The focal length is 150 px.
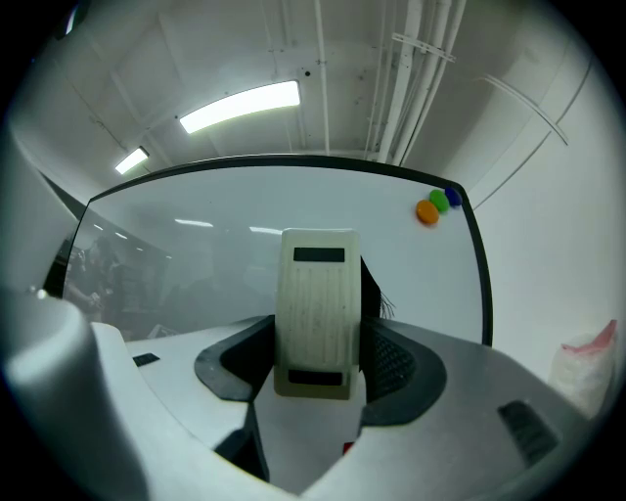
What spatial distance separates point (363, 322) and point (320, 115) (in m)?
2.29

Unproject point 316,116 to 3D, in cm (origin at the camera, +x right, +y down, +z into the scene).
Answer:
(0.1, -169.9, 157.6)

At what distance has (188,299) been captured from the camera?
4.63 inches

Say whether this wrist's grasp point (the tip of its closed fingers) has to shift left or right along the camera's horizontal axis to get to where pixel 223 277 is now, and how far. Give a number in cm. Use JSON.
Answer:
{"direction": "left", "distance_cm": 8.2}

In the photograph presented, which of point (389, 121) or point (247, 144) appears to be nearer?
point (389, 121)

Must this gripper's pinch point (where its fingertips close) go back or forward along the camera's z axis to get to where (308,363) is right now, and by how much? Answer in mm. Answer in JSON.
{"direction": "back", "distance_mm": 29}

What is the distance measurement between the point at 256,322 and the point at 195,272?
103 mm

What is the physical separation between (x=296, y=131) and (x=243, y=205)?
7.437 feet

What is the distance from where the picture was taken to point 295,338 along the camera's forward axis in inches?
3.19

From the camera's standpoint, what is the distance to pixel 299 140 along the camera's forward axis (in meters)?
1.90

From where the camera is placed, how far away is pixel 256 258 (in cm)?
13.4

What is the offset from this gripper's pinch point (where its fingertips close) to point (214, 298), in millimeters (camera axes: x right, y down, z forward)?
(-89, -4, 13)

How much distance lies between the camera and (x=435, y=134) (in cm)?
103.5

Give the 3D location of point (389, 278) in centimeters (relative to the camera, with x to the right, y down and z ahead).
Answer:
(6.8, 2.9, 12.9)

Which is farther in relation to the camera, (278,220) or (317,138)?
(317,138)

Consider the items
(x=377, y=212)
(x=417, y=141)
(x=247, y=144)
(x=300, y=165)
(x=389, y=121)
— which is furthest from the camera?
(x=247, y=144)

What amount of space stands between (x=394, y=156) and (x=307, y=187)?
1511mm

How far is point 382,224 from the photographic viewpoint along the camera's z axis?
148 millimetres

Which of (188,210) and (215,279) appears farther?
(188,210)

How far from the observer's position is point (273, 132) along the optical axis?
1783 mm

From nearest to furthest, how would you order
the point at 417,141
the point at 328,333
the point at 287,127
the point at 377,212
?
the point at 328,333 < the point at 377,212 < the point at 417,141 < the point at 287,127

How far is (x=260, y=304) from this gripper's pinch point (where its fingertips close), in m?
0.04

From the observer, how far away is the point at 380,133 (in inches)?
52.59

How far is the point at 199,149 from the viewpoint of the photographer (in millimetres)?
1924

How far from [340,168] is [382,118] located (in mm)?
1714

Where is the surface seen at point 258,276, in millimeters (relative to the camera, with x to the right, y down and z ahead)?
(-52, 27, 128)

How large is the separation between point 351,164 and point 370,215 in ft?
0.25
